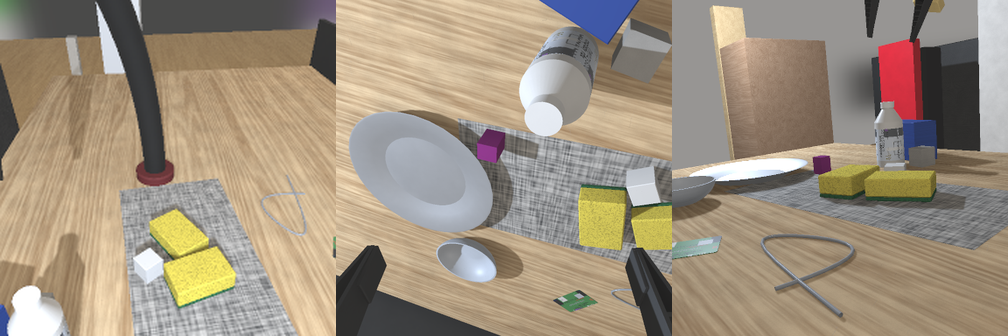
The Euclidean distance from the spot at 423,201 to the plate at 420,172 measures 0.08 meters.
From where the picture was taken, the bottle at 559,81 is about 0.24 meters away.
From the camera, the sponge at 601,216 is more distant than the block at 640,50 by 0.15 meters.
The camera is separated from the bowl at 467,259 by 0.67 meters.
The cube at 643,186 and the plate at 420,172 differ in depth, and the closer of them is the cube.
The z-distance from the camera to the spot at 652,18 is 0.29 meters.
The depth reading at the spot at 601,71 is 0.34 meters.
